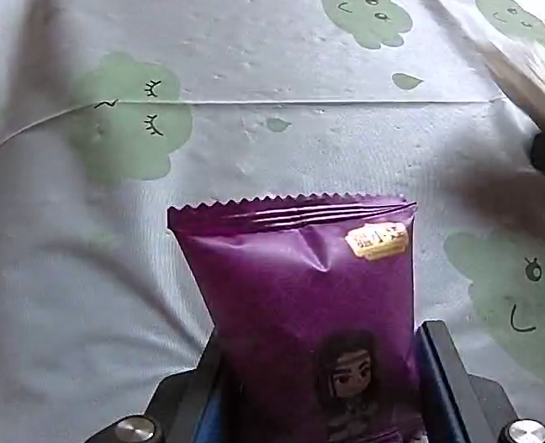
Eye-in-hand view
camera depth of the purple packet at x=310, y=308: 94 millimetres.
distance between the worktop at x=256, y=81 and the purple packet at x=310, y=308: 121 millimetres.
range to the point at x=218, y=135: 171 millimetres.
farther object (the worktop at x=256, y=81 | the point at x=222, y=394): The worktop at x=256, y=81.
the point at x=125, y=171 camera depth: 158 millimetres.
